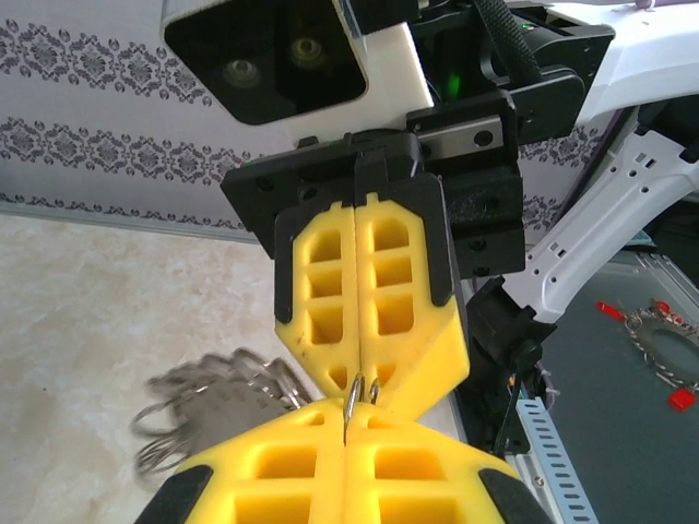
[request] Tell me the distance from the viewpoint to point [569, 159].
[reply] 0.713 m.
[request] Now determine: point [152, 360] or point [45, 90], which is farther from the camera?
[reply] Point [45, 90].
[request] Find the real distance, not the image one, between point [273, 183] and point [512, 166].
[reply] 0.083 m.
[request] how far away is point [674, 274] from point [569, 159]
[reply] 0.367 m.
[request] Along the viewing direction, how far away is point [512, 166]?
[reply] 0.148 m.
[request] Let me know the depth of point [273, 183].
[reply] 0.150 m.
